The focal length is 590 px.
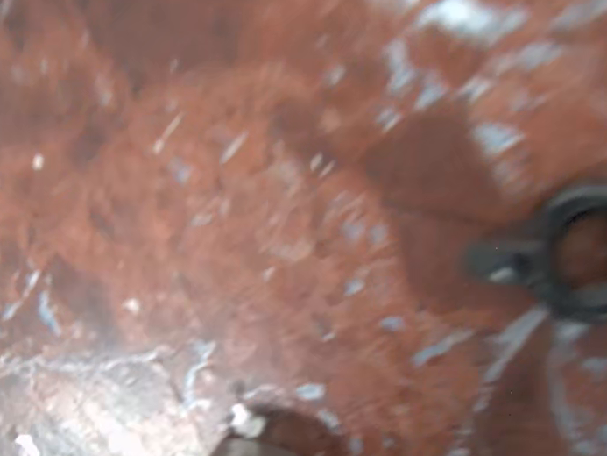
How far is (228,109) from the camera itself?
0.100 m

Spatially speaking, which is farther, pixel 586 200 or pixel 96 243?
pixel 96 243

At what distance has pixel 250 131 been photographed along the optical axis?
0.327 ft

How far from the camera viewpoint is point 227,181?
101 millimetres

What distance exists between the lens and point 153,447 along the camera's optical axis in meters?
0.106

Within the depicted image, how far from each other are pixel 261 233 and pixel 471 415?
0.045m

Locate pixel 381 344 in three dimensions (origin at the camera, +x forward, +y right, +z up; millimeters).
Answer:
(98, 13, -19)

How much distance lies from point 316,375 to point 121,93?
5.4 centimetres

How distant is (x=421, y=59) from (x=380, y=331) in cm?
4.1

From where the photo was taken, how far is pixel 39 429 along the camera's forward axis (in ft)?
0.361

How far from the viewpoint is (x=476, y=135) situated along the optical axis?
0.093 meters

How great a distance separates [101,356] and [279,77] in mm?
55

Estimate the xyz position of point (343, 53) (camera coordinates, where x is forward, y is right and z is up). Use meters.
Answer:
(0.096, 0.007, 0.025)

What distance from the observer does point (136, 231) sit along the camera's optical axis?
0.104 m

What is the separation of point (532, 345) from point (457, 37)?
4.7 cm

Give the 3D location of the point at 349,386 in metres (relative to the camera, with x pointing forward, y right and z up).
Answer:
(0.099, 0.008, -0.026)

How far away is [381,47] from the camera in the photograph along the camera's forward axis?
95 millimetres

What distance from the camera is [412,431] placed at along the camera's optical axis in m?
0.097

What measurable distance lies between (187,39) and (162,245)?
0.031 metres
